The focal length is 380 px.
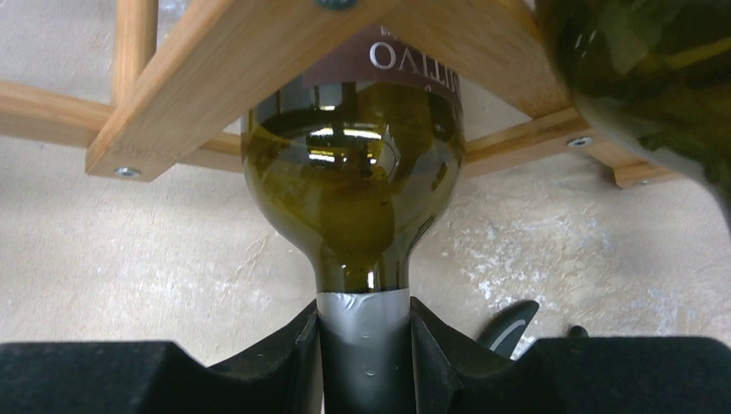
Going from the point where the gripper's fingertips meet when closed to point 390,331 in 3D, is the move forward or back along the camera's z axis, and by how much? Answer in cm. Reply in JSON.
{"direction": "back", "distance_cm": 3.8}

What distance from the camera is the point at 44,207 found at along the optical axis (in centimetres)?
20.6

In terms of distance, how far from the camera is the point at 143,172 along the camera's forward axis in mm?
123

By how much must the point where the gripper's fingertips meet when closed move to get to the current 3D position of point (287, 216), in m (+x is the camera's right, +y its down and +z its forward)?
(-0.023, -0.035, -0.034)

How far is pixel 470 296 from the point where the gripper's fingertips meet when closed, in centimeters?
7.6

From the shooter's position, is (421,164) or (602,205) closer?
(421,164)

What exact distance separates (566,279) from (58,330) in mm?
271

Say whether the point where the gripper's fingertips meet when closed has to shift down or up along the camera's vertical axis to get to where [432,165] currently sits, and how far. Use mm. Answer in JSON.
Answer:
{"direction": "up", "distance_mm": 50}

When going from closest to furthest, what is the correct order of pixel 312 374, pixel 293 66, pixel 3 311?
pixel 293 66, pixel 312 374, pixel 3 311

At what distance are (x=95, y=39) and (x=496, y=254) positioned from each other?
0.271 metres

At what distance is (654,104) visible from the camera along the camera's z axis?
63mm

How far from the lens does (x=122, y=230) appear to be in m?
0.204

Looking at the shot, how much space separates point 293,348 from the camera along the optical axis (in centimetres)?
8.6

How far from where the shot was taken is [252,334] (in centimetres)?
19.4

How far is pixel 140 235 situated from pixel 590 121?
0.216 m

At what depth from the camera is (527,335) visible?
19.5 centimetres

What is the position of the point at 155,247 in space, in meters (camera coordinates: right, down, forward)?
(-0.118, 0.020, 0.202)

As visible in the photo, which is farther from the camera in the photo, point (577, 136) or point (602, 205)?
point (602, 205)

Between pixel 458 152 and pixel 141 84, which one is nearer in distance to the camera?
pixel 141 84

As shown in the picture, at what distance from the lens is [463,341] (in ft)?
0.299

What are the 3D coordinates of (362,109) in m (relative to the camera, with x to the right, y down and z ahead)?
(-0.003, -0.027, 0.100)

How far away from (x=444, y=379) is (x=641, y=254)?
0.602ft

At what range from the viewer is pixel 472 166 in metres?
0.144

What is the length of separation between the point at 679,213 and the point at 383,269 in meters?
0.196

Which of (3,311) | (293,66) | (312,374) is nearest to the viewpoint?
(293,66)

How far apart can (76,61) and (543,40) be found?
0.265 meters

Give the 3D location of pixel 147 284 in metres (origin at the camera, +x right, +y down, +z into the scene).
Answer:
(-0.120, 0.039, 0.199)
